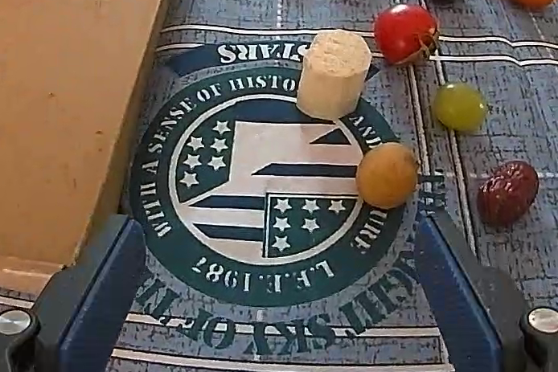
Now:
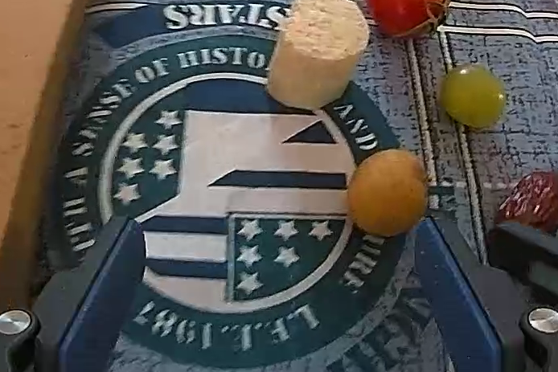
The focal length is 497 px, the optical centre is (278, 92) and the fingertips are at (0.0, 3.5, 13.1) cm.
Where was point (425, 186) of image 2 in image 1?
[418, 172]
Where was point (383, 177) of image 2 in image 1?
[383, 163]
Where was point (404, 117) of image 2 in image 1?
[405, 125]
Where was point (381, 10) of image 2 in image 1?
[386, 44]
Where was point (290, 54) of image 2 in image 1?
[312, 76]
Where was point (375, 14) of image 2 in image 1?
[381, 48]
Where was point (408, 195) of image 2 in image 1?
[402, 176]
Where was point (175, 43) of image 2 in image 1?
[226, 73]
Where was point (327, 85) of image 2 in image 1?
[342, 101]
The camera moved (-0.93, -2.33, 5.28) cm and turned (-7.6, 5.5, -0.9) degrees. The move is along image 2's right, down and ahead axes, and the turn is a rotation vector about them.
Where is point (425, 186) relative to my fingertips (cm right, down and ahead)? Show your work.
Match in image 1: (418, 172)
Lens distortion: small
Corrected for the turn = (418, 172) rotated by (7.6, -5.5, 0.9) degrees = (366, 106)
Disparity in y = 106 − 186 = -80 px
Pixels from centre = 106 − 92 = 14 px
Depth = (focal length × move down − pixels from centre × move ahead) / disparity = (497 × (-2.33) − 14 × 5.28) / (-80) = (-1158.01 − 73.92) / (-80) = -1231.93 / (-80) = 15.4 cm
Right of the camera ≈ 4.8 cm
Down from the camera ≈ 3.0 cm
From the fingertips = (right, down, depth) − fingertips = (4.8, 3.0, 15.4) − (0.0, 3.5, 13.1) = (4.8, -0.5, 2.3) cm
Between the fingers? no
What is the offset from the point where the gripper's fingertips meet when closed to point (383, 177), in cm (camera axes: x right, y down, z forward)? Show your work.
Match in image 1: (383, 163)
Lens distortion: small
Corrected for the turn = (383, 163) rotated by (7.6, -5.5, 0.9) degrees = (333, 97)
Disparity in y = 97 − 177 = -80 px
Pixels from centre = 97 − 92 = 5 px
Depth = (focal length × move down − pixels from centre × move ahead) / disparity = (497 × (-2.33) − 5 × 5.28) / (-80) = (-1158.01 − 26.4) / (-80) = -1184.41 / (-80) = 14.8 cm
Right of the camera = (x − centre x) × depth / focal length = (383 − 278) × 14.8 / 497 = 3.1 cm
Down from the camera = (y − centre y) × depth / focal length = (177 − 92) × 14.8 / 497 = 2.5 cm
From the fingertips = (right, down, depth) − fingertips = (3.1, 2.5, 14.8) − (0.0, 3.5, 13.1) = (3.1, -1.0, 1.7) cm
Between the fingers? no
